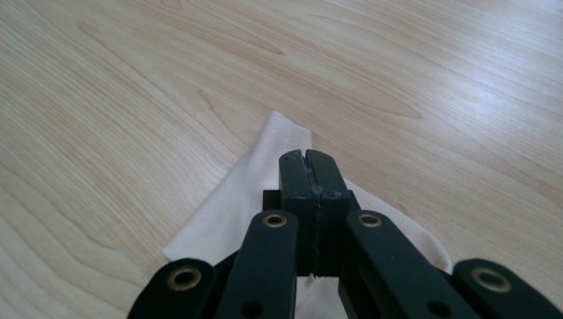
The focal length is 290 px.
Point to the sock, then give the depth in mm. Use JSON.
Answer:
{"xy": [233, 205], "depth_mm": 134}

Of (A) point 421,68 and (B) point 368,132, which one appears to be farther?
(A) point 421,68

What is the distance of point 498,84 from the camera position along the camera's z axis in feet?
0.606

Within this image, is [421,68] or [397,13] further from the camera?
[397,13]

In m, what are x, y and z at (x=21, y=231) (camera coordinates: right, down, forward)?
(-0.125, 0.035, 0.138)

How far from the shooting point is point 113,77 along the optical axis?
0.186 meters

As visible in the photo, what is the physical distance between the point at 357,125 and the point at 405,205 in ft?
0.171

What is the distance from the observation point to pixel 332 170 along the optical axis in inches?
3.56

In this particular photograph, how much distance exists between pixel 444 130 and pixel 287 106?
0.093 m

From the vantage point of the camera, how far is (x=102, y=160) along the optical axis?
0.157m

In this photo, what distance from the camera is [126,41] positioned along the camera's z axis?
0.665 feet

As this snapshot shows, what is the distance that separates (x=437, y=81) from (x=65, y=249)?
0.748ft

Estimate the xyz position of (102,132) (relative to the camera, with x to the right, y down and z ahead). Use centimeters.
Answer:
(-10.3, -1.6, 16.6)

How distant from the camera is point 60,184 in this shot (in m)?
0.150

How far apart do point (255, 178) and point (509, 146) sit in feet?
0.473

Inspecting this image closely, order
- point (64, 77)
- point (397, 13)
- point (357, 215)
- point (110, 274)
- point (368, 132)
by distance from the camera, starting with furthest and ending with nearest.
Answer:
point (397, 13) → point (64, 77) → point (368, 132) → point (110, 274) → point (357, 215)

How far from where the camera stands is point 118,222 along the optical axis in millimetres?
140

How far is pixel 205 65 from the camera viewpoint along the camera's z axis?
191 millimetres
